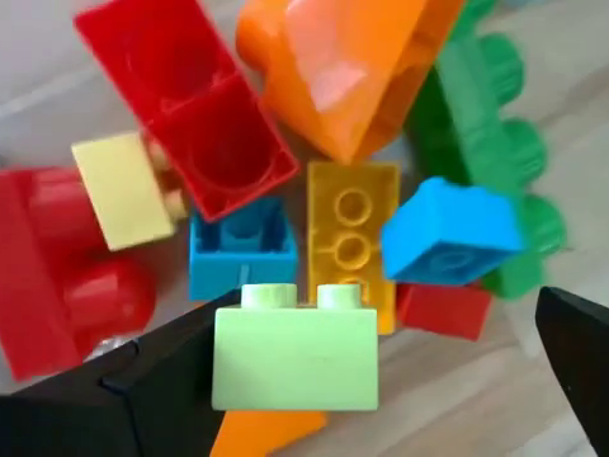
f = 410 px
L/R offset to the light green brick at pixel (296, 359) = left by 23 mm
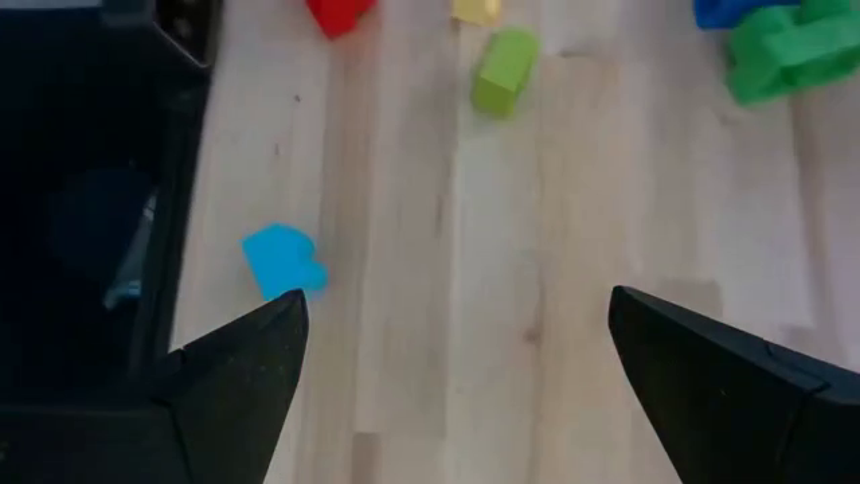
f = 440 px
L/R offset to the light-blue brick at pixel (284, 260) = left by 76 mm
